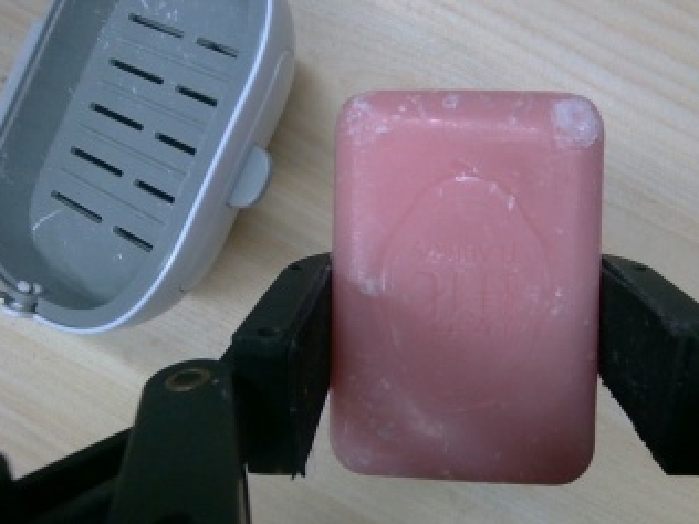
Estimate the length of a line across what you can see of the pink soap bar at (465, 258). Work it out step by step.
Physical size ≈ 6.7 cm
Edges: (459, 478), (471, 91)
Size in the image = sqrt((471 - 459)^2 + (478 - 91)^2) = 387 px
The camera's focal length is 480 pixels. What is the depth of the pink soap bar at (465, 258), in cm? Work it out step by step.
Distance = focal length * physical size / size in the image = 480 * 6.7 / 387 = 8.3 cm
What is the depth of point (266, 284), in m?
0.191
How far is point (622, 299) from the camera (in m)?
0.084
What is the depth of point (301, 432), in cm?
7.2
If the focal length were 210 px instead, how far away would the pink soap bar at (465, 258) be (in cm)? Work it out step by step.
Distance = focal length * physical size / size in the image = 210 * 6.7 / 387 = 3.6 cm
